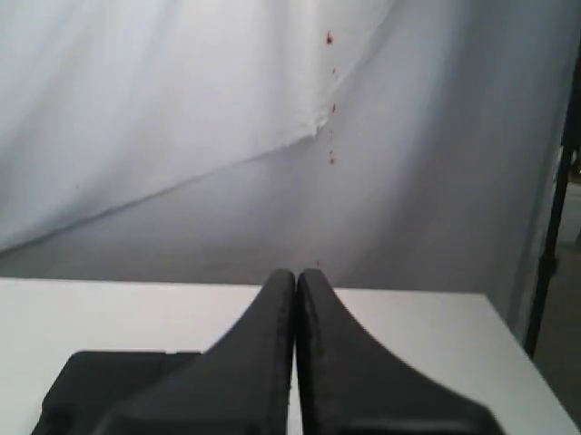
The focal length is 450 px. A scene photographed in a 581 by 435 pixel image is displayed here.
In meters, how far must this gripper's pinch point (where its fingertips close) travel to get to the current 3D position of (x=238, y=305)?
0.582

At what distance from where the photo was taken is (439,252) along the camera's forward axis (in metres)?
1.036

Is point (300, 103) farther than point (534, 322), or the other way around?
point (534, 322)

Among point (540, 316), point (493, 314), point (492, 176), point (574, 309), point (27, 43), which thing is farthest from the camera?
point (574, 309)

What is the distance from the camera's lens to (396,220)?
1004mm

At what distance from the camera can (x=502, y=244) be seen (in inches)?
40.41

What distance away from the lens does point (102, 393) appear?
443 millimetres

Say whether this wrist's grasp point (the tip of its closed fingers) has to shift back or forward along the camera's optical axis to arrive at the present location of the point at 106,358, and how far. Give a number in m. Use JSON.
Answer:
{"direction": "forward", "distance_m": 0.368}

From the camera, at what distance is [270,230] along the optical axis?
39.84 inches

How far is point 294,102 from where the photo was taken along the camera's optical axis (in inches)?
35.31

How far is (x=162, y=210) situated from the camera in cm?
98.9

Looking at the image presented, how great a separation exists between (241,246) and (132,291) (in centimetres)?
34.6

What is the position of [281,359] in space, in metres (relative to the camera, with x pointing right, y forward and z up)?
(-0.001, 0.073, -0.026)

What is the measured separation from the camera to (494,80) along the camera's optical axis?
903 mm

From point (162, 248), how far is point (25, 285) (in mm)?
333

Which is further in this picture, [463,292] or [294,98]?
[463,292]

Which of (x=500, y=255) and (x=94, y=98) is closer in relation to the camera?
(x=94, y=98)

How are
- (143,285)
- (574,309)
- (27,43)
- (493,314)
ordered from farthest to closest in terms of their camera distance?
(574,309), (27,43), (143,285), (493,314)

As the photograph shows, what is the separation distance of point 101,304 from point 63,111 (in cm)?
43.3

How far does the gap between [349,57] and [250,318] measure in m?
0.866

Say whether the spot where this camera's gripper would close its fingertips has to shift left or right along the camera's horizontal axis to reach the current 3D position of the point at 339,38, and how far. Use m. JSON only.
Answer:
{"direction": "right", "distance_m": 0.094}

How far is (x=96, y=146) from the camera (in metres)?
0.928

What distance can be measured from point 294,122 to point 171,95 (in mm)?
252

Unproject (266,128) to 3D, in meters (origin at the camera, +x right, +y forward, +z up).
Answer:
(-0.048, 0.922, 0.148)

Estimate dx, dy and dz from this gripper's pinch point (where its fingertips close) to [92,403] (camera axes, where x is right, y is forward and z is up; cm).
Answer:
(-19.0, 31.0, -16.1)

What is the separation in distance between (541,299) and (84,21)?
3.651ft

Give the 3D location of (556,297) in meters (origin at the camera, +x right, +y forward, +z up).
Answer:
(1.189, 2.011, -0.437)
